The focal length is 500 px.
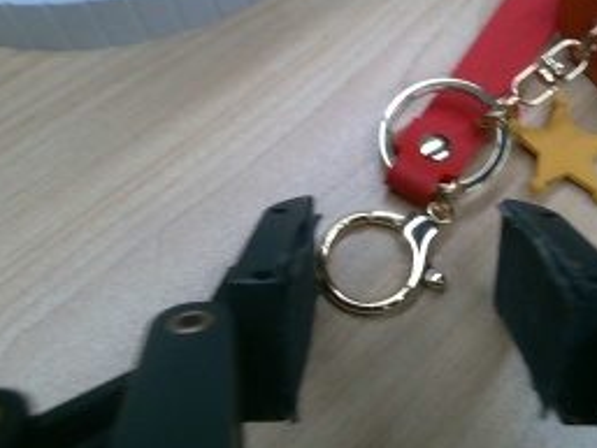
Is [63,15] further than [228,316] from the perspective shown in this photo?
Yes

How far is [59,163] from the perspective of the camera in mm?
125

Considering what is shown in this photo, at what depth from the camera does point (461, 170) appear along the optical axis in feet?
0.37

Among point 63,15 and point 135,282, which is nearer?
point 135,282

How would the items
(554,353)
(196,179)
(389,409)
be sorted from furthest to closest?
(196,179), (389,409), (554,353)

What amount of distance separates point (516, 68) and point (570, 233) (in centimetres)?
6.6

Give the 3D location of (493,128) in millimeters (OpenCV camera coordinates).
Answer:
(47, -23, 117)

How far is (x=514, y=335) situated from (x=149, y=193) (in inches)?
3.31

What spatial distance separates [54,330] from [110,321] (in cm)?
1.1

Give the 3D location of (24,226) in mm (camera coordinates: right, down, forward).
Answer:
(-60, 0, 119)

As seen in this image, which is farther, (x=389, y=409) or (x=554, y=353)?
(x=389, y=409)

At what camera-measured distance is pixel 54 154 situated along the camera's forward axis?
4.97 inches

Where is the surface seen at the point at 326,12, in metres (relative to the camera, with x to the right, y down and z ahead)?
(0.008, -0.060, 0.140)

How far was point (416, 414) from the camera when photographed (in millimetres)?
96

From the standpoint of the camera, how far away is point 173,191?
0.12m

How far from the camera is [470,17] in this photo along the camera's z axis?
13.6 centimetres

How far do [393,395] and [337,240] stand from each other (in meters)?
0.04

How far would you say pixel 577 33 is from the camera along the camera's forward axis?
123 millimetres

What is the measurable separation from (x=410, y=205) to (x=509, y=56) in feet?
0.17

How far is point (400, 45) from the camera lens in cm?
13.3

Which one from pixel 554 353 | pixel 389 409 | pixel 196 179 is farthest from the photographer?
pixel 196 179

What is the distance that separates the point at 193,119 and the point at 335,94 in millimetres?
36

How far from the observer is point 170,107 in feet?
0.42
